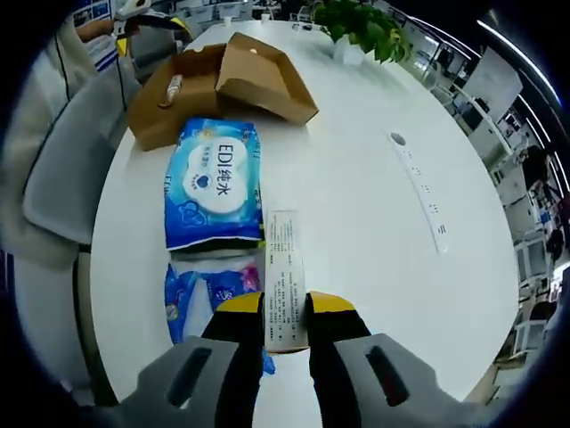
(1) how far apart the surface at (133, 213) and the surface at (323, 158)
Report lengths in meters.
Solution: 0.304 m
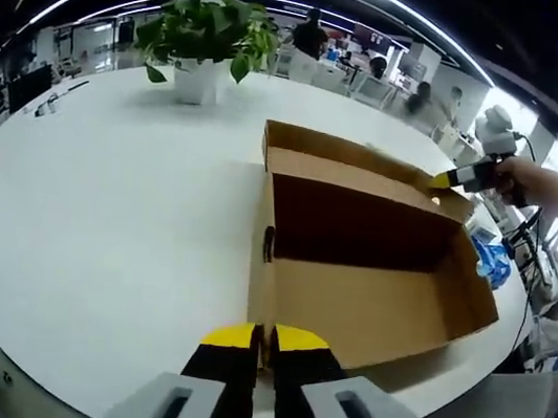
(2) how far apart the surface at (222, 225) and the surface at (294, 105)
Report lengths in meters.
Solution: 0.528 m
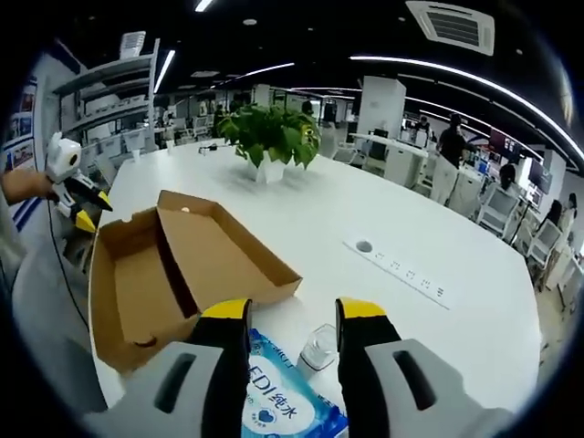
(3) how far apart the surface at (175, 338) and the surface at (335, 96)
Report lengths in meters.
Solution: 6.564 m
